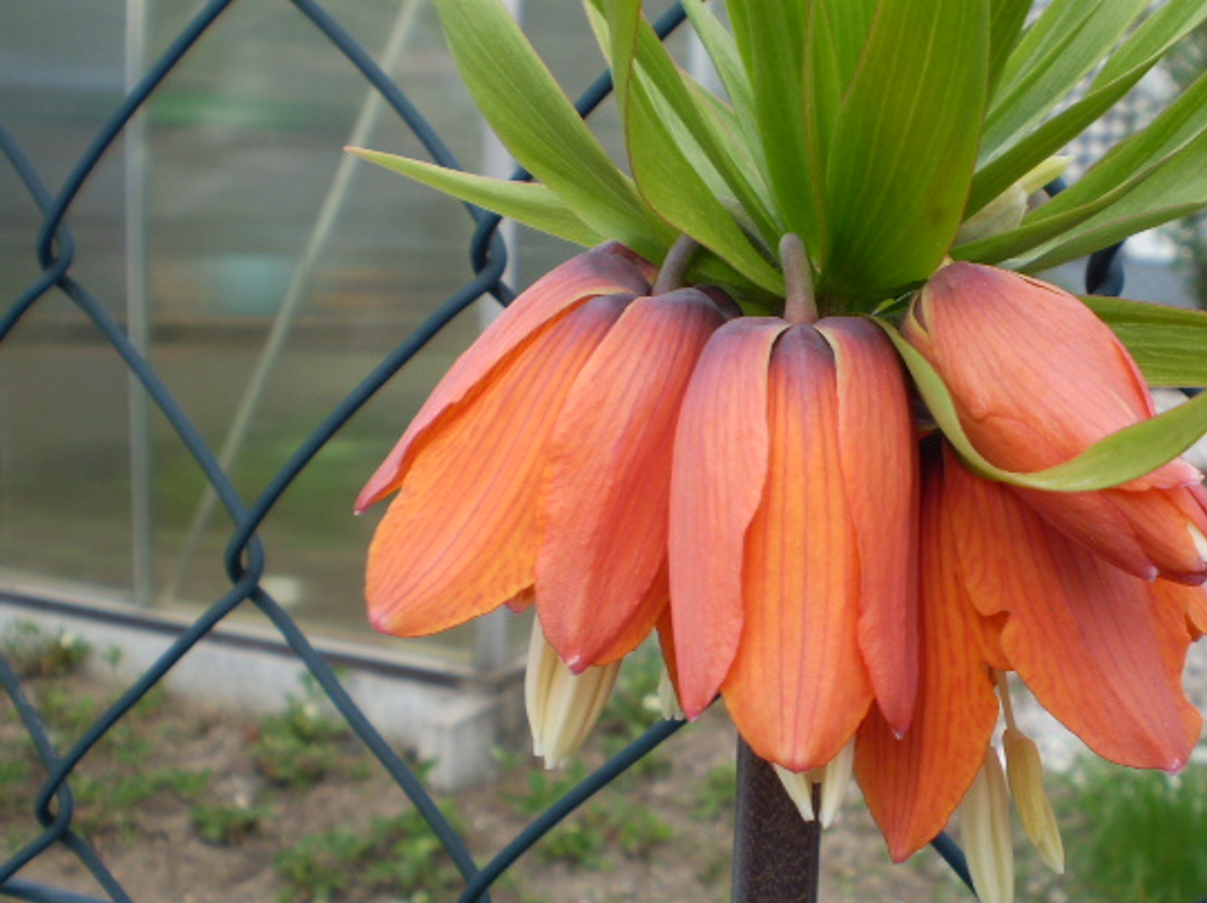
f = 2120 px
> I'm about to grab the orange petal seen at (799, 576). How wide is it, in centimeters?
About 2.5 cm across.
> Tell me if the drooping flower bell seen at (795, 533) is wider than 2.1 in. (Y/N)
N
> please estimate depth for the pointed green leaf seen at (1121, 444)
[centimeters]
It's 25.9 cm away.
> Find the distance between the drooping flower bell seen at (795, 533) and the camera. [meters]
Depth: 0.285 m.
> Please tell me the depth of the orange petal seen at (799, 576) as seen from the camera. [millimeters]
284 mm from the camera.
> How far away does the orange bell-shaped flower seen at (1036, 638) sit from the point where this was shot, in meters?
That's 0.295 m.
